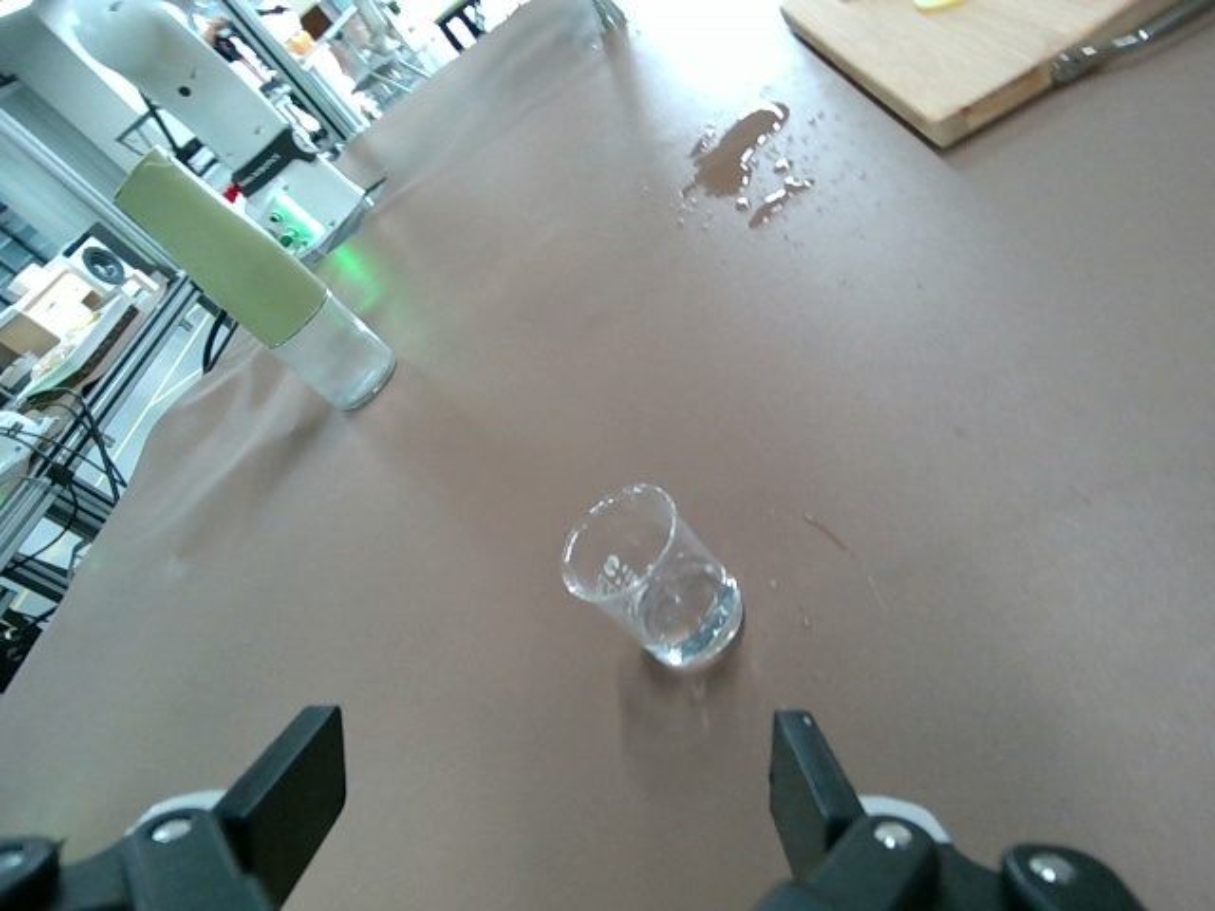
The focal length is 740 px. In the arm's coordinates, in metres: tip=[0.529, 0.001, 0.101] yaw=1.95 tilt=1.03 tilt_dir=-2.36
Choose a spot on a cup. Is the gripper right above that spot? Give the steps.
Cup: at (642, 596)
Going straight down, the gripper lands at: (767, 854)
Offset right in the picture: about -0.010 m
Offset up in the picture: about 0.072 m
Picture right, in the arm's axes = (cos(yaw), sin(yaw)) = (cos(1.95), sin(1.95)) = (-0.370, 0.929)
Picture up, in the arm's axes = (-sin(yaw), cos(yaw)) = (-0.929, -0.370)
Move = offset right * picture right + offset up * picture up = -0.010 * (-0.370, 0.929) + 0.072 * (-0.929, -0.370) = (-0.063, -0.036) m
Goal = tip + move = (0.529, 0.001) + (-0.063, -0.036) = (0.466, -0.035) m
Length of the move = sqrt((-0.063)^2 + (-0.036)^2) = 0.073 m
Lined up (within 0.02 m)? 0.073 >= 0.02, so no
